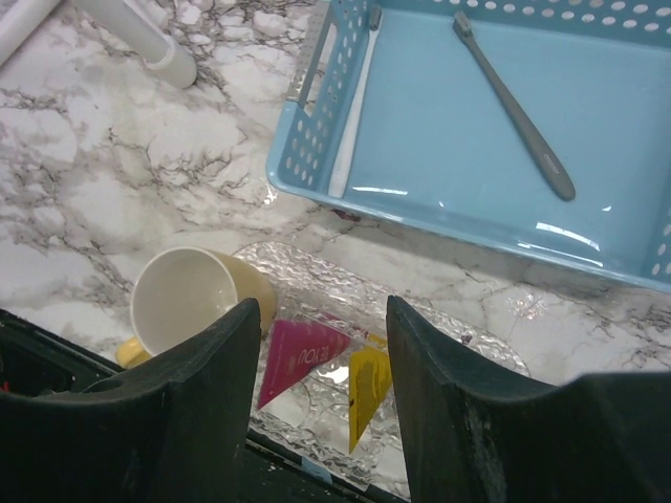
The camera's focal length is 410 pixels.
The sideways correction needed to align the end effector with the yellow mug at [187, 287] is 11.4 cm left.
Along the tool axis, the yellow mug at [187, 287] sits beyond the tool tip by 11.0 cm.
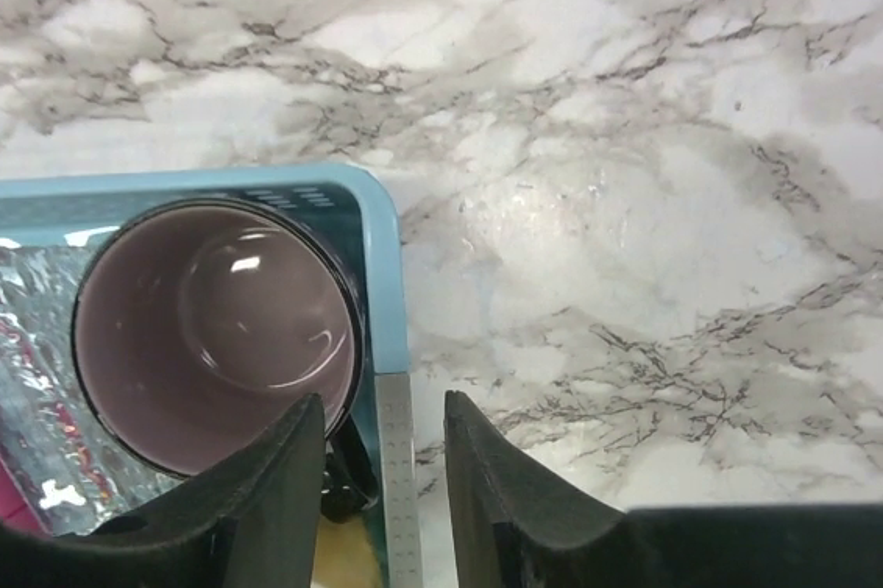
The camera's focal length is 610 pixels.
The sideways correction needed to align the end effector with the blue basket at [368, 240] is 0.5 cm left.
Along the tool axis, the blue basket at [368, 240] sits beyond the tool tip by 5.8 cm.
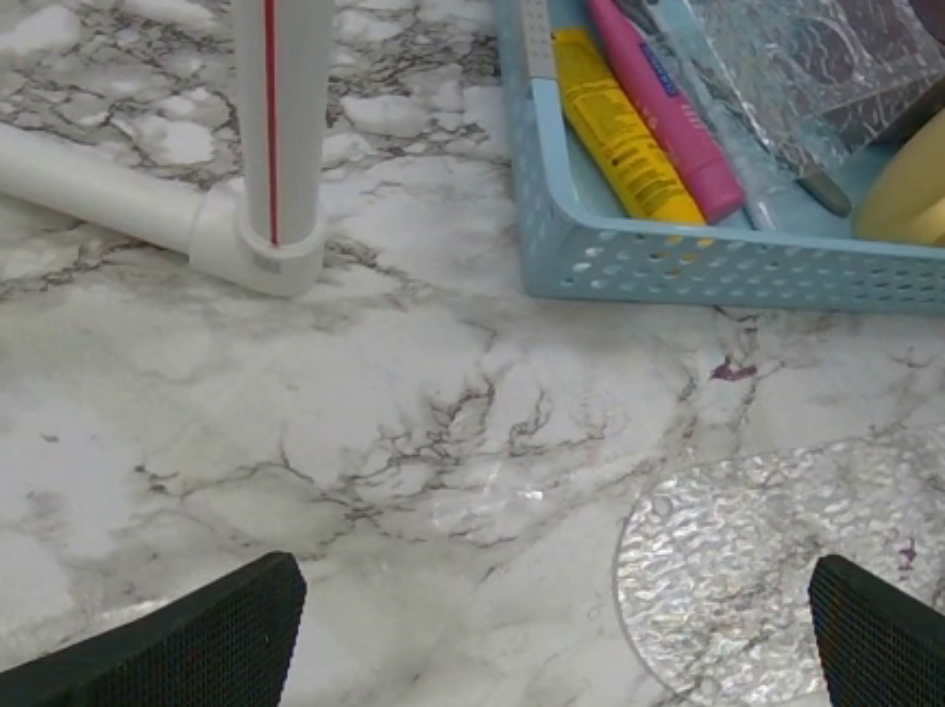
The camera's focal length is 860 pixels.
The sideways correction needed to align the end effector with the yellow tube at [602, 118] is 1.2 cm right.
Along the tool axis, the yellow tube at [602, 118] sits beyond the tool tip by 31.8 cm.
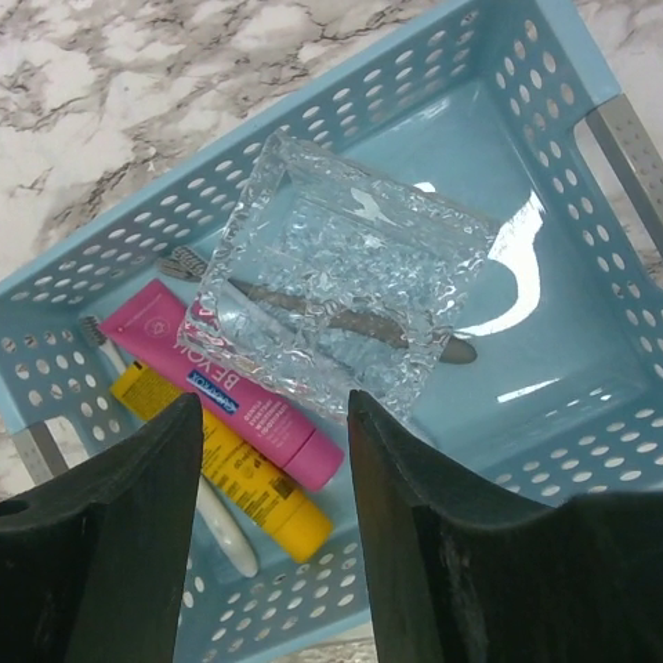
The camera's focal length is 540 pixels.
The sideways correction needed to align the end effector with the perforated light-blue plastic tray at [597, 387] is 16.6 cm right.
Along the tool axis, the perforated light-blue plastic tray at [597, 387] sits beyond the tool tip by 8.0 cm.
